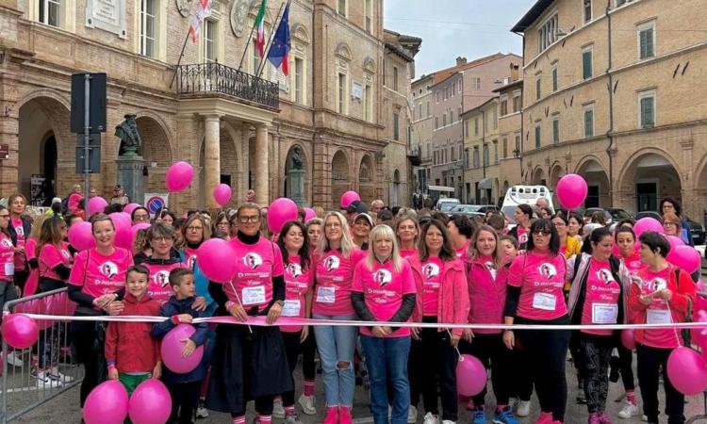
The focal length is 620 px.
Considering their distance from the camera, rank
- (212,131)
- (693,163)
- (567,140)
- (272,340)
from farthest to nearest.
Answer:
(567,140) > (693,163) > (212,131) > (272,340)

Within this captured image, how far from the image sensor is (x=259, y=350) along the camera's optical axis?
5078 millimetres

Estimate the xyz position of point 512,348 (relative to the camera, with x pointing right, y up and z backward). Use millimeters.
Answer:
(1416, -1215, -5531)

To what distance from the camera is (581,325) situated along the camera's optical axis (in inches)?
213

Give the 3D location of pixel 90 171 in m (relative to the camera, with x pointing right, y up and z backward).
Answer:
(-3.71, 0.58, -8.73)

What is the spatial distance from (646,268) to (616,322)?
58 cm

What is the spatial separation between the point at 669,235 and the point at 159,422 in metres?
6.14

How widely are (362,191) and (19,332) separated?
31.1m

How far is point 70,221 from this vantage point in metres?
8.34

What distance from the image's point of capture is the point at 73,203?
12.3 metres

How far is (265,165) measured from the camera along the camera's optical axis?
23.9 m

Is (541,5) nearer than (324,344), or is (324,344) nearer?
(324,344)

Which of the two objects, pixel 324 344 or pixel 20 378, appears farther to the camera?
pixel 20 378

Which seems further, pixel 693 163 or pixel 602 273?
pixel 693 163

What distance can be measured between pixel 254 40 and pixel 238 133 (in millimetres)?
3952

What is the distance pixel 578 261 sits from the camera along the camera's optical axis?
18.8ft

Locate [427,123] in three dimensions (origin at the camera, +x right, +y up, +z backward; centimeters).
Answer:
(936, 1115, -7850)

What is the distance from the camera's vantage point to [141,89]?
60.5 feet

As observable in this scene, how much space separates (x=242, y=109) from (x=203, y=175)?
2.77m

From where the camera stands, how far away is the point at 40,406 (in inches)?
243

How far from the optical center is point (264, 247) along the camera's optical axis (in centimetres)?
522

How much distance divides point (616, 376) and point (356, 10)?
1158 inches

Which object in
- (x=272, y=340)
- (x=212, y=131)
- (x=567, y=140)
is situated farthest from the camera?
(x=567, y=140)
